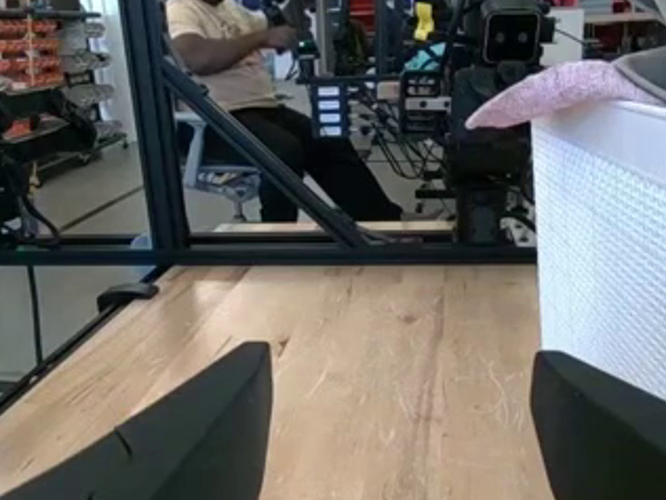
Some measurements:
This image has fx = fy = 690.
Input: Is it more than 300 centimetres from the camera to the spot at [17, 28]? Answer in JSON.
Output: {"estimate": true}
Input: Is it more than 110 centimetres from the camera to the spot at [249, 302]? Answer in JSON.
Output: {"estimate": false}
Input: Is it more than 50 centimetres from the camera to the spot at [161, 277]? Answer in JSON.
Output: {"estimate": true}
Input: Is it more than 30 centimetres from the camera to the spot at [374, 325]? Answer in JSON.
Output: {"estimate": true}
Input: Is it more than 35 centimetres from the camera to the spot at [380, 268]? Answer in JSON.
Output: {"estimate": true}
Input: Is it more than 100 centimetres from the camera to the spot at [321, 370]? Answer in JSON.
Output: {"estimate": false}
